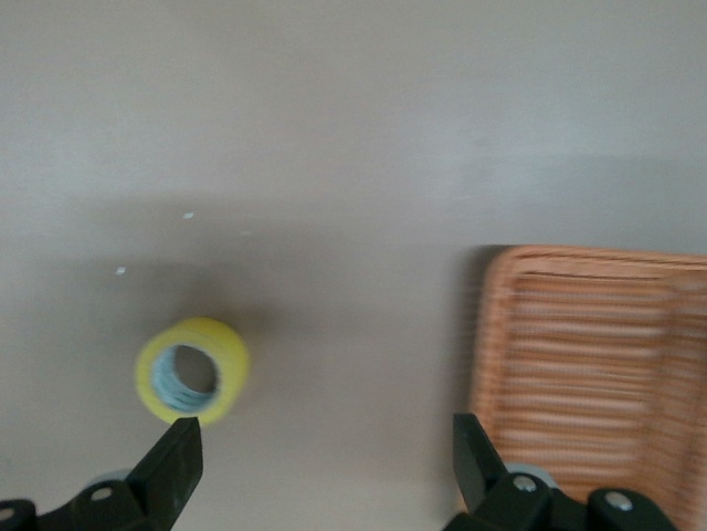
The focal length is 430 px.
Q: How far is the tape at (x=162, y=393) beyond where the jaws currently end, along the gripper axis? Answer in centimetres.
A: 27.4
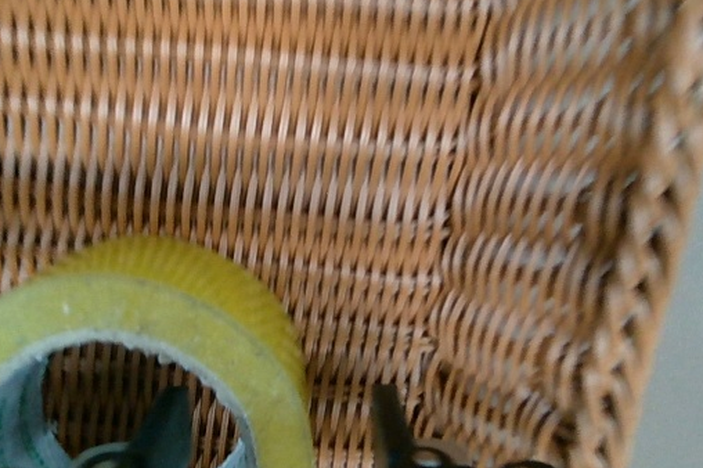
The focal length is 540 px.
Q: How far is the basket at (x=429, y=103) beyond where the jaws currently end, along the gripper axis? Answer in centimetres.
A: 1.6
